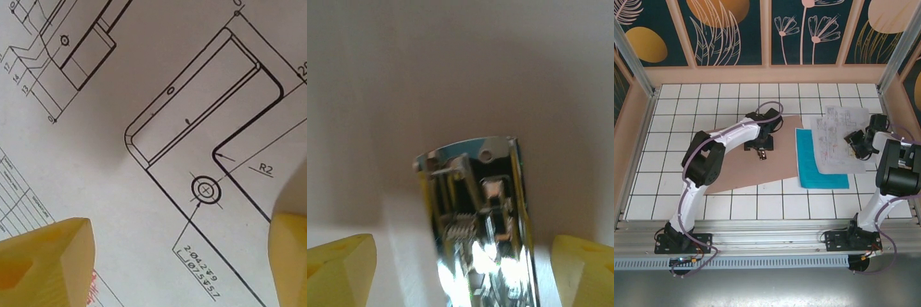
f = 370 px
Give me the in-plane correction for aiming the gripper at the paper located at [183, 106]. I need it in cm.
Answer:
0.0 to the right and 3.1 up
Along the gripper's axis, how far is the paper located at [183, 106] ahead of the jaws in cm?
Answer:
1.1
